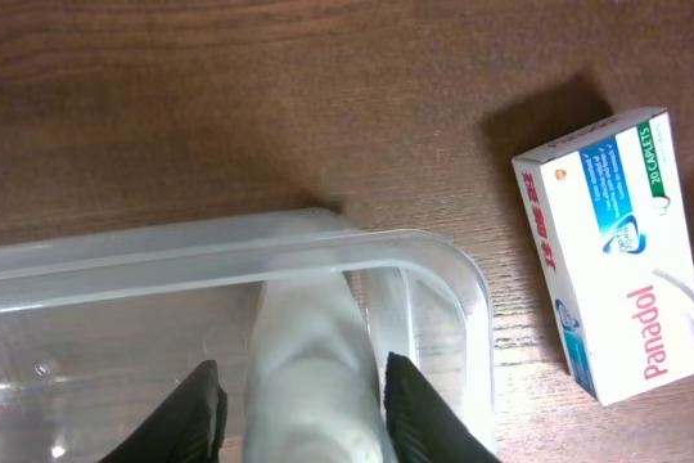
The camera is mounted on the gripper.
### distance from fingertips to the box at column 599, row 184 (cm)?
I'd put it at 15 centimeters.

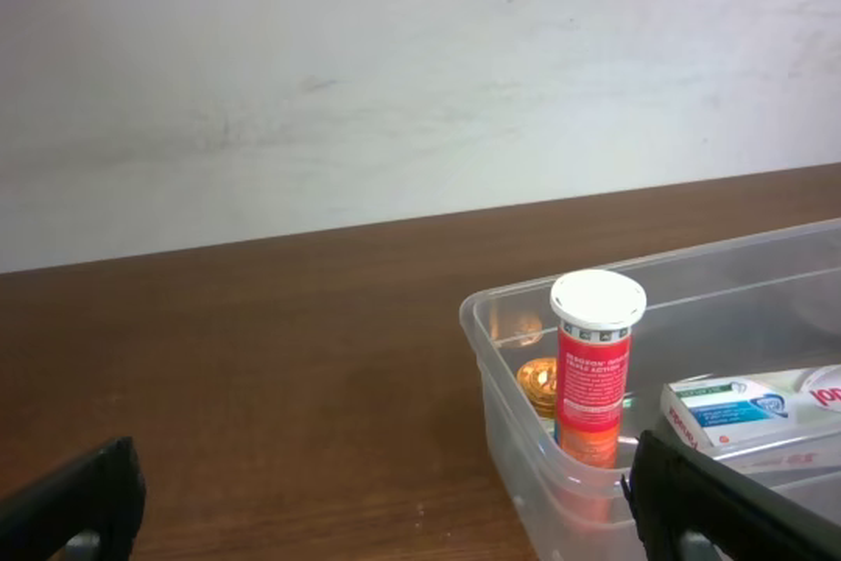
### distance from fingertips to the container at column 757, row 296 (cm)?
I'd put it at 33 centimeters.

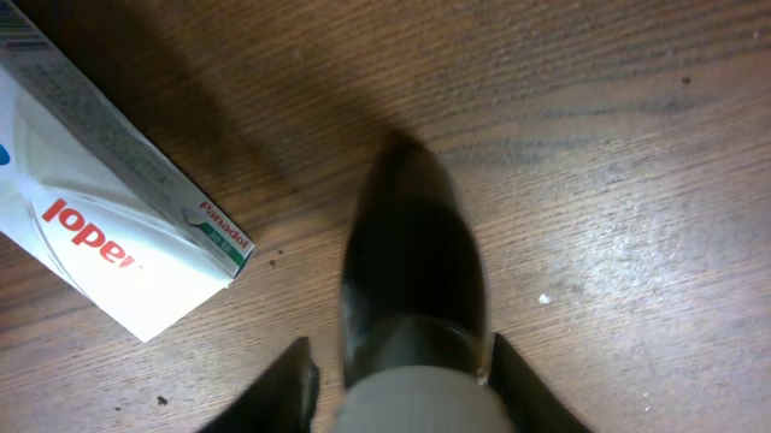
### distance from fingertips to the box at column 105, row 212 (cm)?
I'd put it at 10 centimeters.

